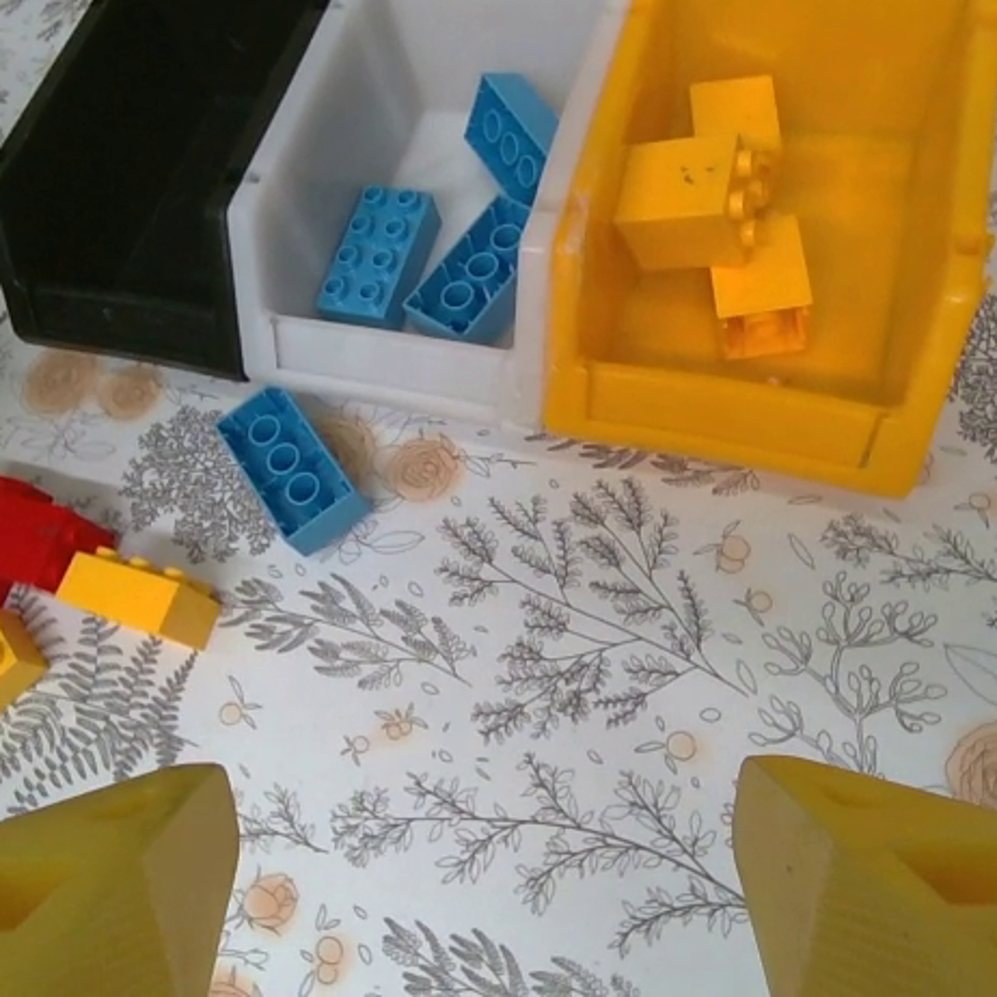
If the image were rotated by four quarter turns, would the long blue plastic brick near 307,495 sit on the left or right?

left

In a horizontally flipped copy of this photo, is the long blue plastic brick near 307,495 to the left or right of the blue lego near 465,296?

right

